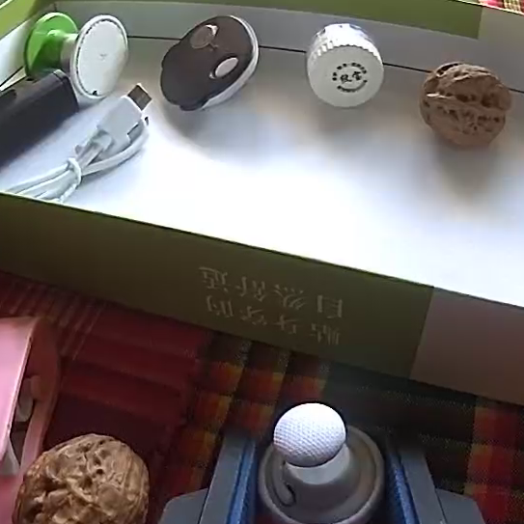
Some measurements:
Want the walnut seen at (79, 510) farther from the image centre? Push it from which side, right or left?
=> right
Where should a text box go to avoid covering the walnut, right or left?
=> right
